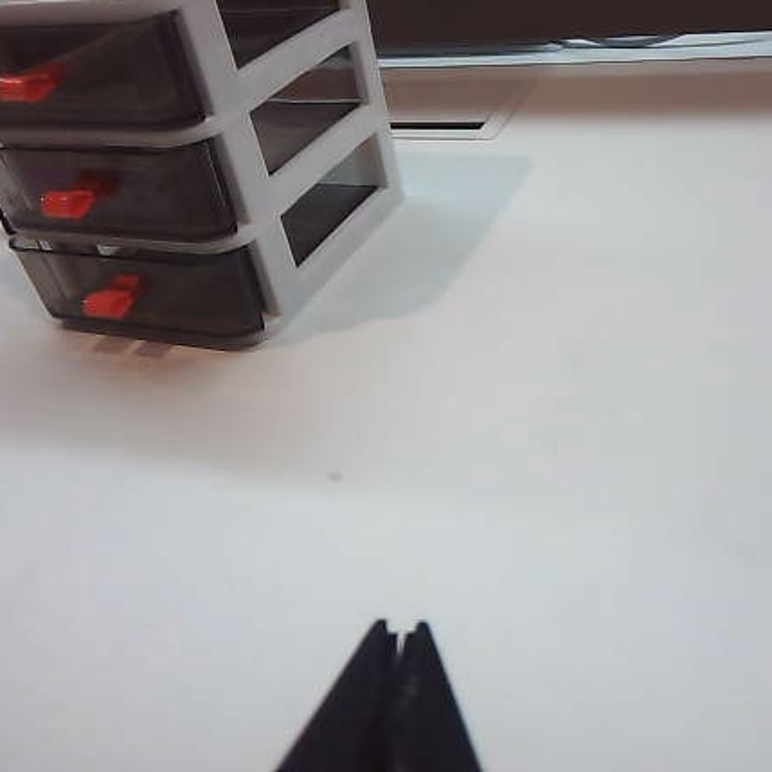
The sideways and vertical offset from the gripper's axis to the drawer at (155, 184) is 12.5 centimetres to the left and 3.7 centimetres down.
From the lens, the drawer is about 32.7 centimetres away.
